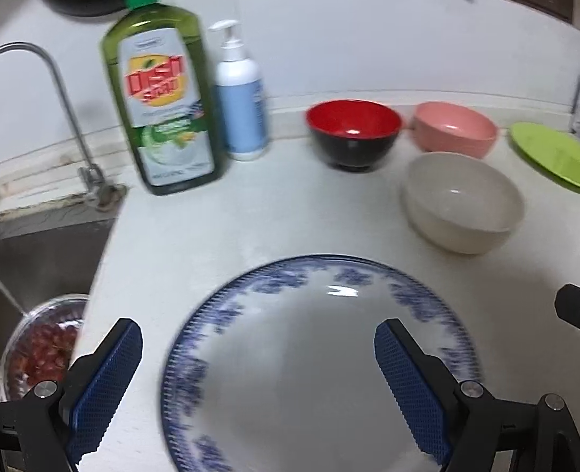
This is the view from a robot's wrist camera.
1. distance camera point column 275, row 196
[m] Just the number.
0.367
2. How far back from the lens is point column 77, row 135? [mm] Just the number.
331
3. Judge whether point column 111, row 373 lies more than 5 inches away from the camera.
Nope
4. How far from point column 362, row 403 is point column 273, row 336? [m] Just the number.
0.082
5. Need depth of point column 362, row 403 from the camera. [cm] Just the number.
19.3
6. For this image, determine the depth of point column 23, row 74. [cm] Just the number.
32.4
